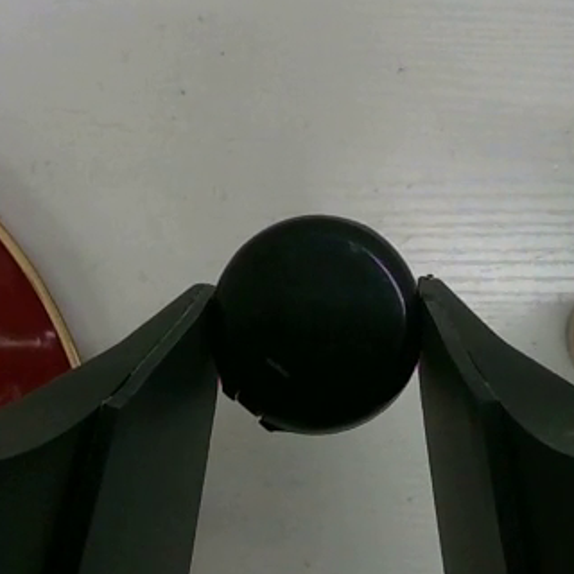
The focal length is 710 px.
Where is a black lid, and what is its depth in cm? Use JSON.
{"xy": [313, 309], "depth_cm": 13.1}
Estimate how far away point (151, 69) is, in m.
0.26
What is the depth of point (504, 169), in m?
0.24
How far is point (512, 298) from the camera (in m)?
0.23
